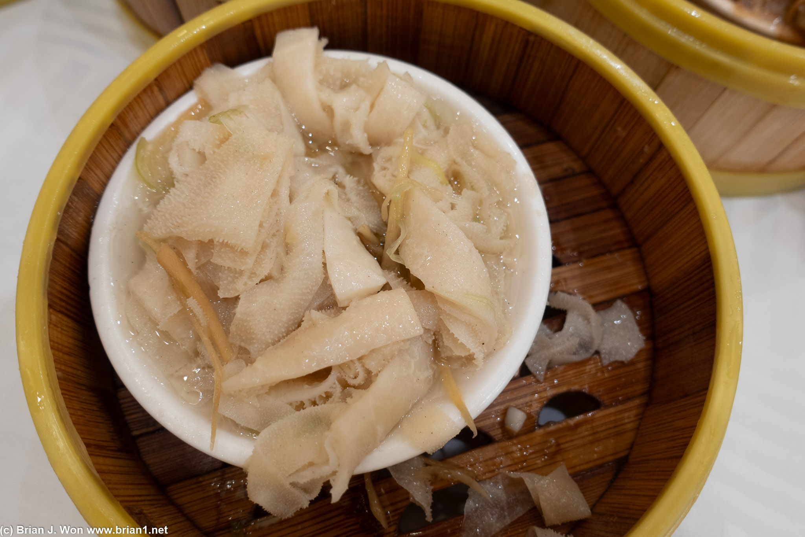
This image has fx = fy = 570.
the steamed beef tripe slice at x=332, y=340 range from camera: 139 mm
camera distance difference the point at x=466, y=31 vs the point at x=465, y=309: 59 mm
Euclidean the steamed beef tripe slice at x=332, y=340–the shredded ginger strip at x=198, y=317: 40 mm
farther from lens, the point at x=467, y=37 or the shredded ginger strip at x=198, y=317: the point at x=467, y=37
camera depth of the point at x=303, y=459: 138 mm
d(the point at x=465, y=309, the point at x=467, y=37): 113 mm
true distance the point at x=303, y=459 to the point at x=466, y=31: 154 mm
